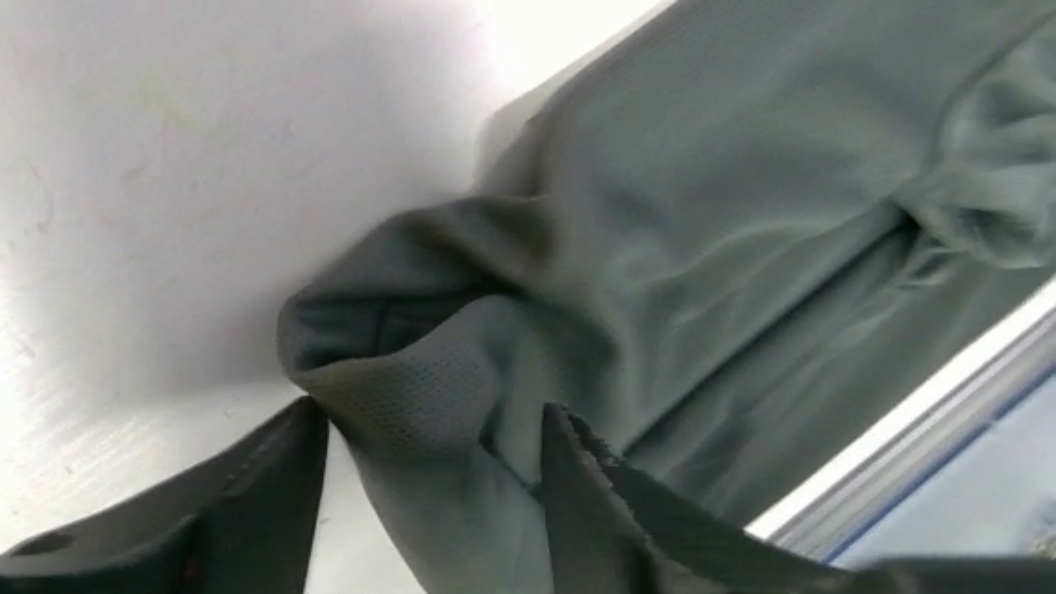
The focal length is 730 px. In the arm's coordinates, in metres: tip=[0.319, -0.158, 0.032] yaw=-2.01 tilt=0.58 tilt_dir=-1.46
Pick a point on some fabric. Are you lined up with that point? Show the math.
Fabric: at (794, 197)
Spot straight below the gripper: (432, 416)
Offset right in the image ~ 0.112 m
Offset up in the image ~ 0.022 m
Image right, in the arm's axes = (cos(yaw), sin(yaw)) = (cos(-2.01), sin(-2.01)) = (-0.425, -0.905)
Image up, in the arm's axes = (-sin(yaw), cos(yaw)) = (0.905, -0.425)
Move = offset right * image right + offset up * image up = 0.112 * (-0.425, -0.905) + 0.022 * (0.905, -0.425) = (-0.028, -0.111) m
Target = tip + move = (0.319, -0.158) + (-0.028, -0.111) = (0.291, -0.269) m
Distance to move = sqrt((-0.028)**2 + (-0.111)**2) = 0.114 m
Lined up (within 0.02 m)? 0.114 >= 0.02, so no
